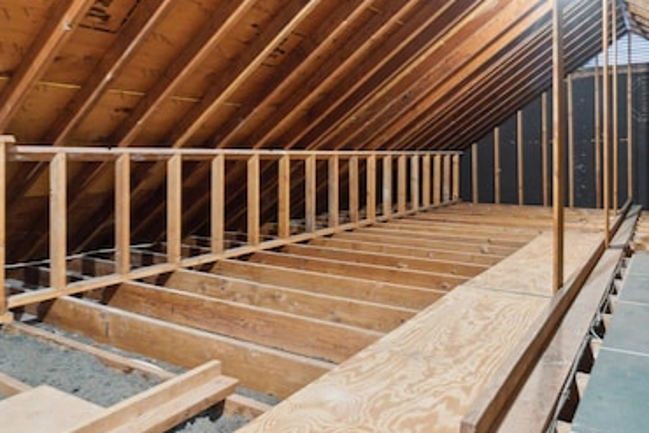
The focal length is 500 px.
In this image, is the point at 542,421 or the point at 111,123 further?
the point at 111,123

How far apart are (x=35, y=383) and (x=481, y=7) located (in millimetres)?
3895

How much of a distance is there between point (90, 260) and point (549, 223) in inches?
179

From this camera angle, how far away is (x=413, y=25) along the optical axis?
3634 mm

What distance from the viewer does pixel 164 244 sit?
497cm

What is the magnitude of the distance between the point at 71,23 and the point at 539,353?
2.49m

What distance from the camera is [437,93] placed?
4976 millimetres

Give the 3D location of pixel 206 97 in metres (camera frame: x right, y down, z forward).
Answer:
(-0.80, -0.83, 3.54)

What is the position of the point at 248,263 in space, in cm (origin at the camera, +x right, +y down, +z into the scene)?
(-53, 33, 377)

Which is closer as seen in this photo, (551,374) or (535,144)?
(551,374)

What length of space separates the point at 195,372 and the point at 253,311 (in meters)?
0.65

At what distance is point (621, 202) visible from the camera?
7501mm

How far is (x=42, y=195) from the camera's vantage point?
12.5ft

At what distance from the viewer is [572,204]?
24.8 ft

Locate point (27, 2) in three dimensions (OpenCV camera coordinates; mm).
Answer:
(-1354, -997, 2434)

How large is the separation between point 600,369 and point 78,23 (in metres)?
2.66

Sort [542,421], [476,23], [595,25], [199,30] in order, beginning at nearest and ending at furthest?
[542,421], [199,30], [476,23], [595,25]

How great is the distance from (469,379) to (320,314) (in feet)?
4.10

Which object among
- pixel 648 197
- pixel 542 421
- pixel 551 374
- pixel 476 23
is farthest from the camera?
pixel 648 197

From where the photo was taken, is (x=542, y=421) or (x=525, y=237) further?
(x=525, y=237)

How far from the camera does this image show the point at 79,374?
2426 millimetres

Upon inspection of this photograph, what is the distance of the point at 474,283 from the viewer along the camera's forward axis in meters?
2.79

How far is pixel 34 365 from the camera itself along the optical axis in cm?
254
